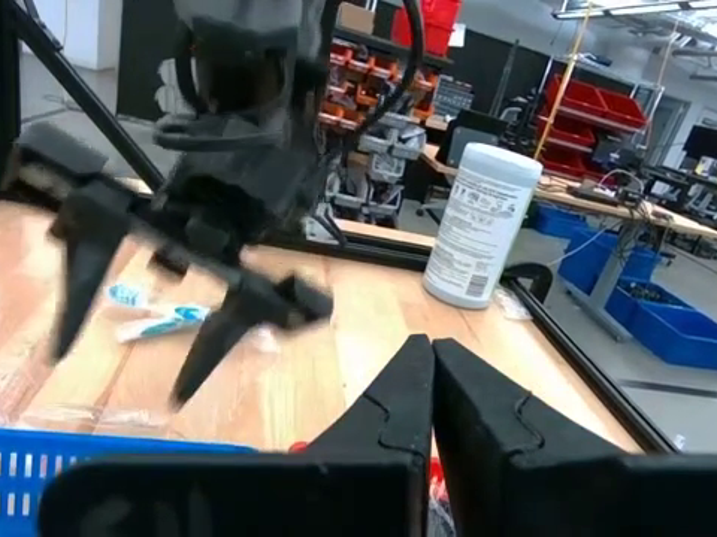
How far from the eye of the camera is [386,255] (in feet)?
2.414

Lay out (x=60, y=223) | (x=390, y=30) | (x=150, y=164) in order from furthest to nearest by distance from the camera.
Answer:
(x=390, y=30), (x=150, y=164), (x=60, y=223)

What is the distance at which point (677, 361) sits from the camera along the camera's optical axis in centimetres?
264.9

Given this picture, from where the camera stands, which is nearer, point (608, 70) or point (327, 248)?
point (327, 248)

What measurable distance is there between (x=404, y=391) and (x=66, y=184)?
0.219m

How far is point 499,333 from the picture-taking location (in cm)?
62.1

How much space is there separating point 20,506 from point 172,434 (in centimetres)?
10.1

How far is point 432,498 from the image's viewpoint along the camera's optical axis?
0.989ft

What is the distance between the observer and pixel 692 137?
455.7cm

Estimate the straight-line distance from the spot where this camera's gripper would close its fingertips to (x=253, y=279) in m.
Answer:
0.188

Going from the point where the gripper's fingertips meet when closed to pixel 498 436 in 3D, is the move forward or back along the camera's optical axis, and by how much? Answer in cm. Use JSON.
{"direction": "back", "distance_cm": 4.8}

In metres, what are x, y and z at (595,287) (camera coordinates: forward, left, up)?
(2.997, -1.510, -0.120)

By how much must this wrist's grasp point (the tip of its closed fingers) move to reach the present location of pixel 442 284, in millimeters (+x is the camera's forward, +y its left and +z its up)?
(555, -102, -3)

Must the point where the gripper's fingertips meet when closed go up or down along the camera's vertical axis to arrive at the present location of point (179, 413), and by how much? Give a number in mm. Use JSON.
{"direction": "down", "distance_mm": 92}

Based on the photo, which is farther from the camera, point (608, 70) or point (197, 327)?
point (608, 70)

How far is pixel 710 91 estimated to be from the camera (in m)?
4.615

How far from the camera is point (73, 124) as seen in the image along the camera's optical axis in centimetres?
336.0

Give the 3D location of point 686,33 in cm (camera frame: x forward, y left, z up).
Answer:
(453.7, -320.7, 230.3)

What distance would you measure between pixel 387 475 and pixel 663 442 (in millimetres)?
542

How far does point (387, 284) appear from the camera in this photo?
681 mm

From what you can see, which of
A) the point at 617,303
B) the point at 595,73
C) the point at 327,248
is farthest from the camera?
the point at 595,73

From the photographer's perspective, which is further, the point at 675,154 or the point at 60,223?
the point at 675,154

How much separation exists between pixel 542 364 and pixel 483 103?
394.8 cm

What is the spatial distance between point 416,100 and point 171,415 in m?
2.068

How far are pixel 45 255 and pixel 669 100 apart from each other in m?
5.701

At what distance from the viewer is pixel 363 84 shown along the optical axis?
2.145 metres

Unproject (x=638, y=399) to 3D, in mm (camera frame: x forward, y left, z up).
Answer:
(2227, -1340, -626)
